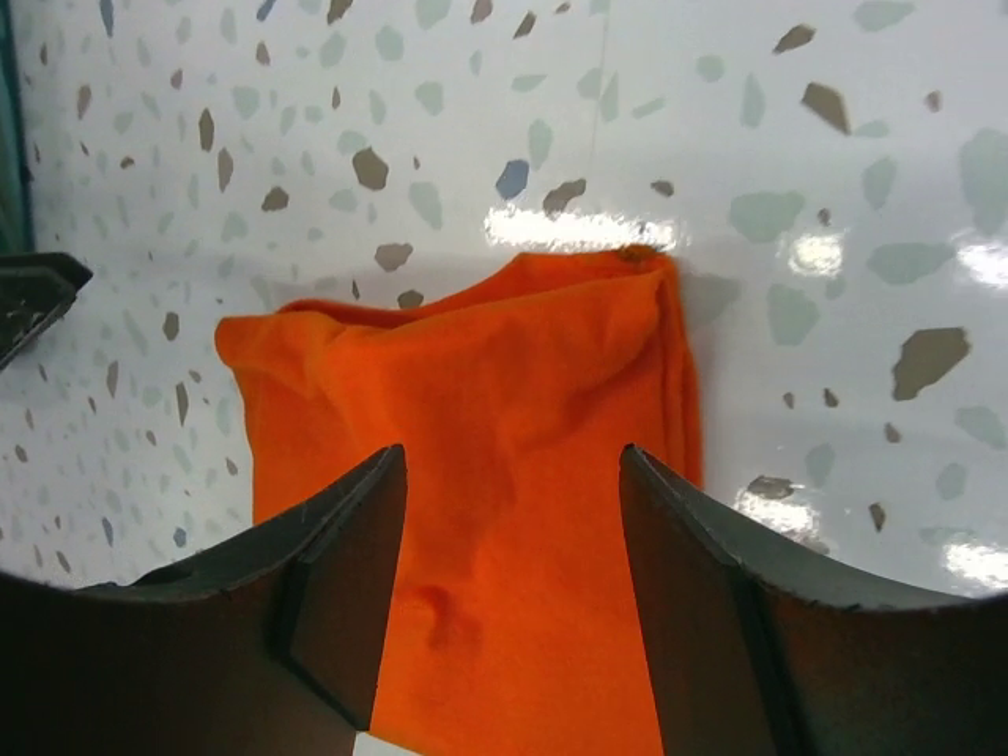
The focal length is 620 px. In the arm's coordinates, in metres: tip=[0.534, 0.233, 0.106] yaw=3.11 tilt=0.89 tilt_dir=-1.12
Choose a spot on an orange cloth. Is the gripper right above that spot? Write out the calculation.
Orange cloth: at (512, 386)
Going straight down, the gripper lands at: (613, 420)
Gap right in the picture: about -0.028 m
Gap up in the picture: about 0.011 m
Picture right, in the arm's axes = (cos(yaw), sin(yaw)) = (cos(3.11), sin(3.11)) = (-1.000, 0.032)
Picture up, in the arm's axes = (-sin(yaw), cos(yaw)) = (-0.032, -1.000)
Move = gap right * picture right + gap up * picture up = -0.028 * (-1.000, 0.032) + 0.011 * (-0.032, -1.000) = (0.028, -0.012) m
Target = tip + move = (0.534, 0.233) + (0.028, -0.012) = (0.562, 0.221) m
Distance to move = sqrt(0.028^2 + (-0.012)^2) = 0.030 m
Lined up (within 0.02 m)? 0.030 >= 0.02, so no
